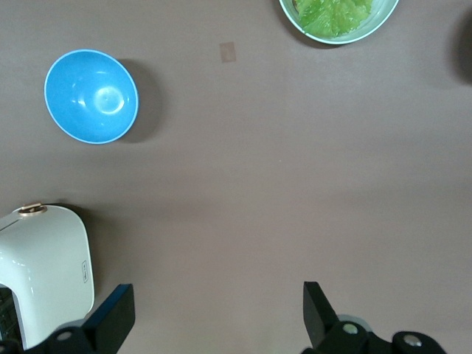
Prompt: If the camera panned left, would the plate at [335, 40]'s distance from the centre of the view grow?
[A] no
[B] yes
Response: [B] yes

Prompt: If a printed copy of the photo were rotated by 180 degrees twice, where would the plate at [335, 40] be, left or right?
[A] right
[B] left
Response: [A] right

